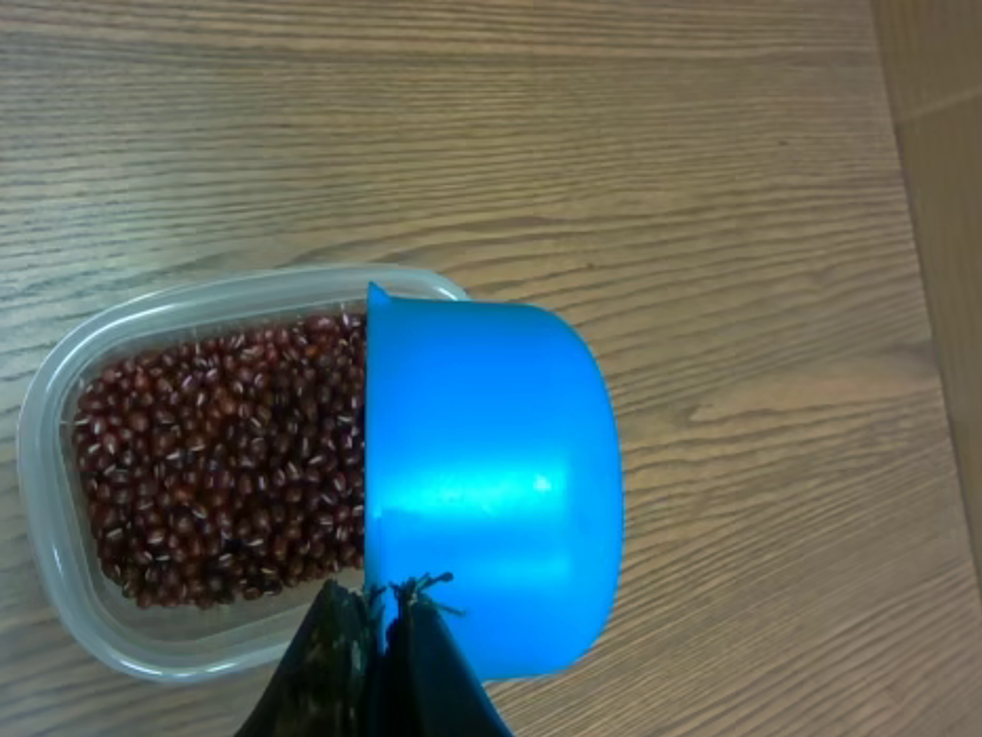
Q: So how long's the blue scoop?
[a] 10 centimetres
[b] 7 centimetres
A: b
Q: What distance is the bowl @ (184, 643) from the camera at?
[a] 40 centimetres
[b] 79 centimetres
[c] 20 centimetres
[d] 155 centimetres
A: c
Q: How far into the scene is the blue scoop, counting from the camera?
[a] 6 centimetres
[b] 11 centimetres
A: b
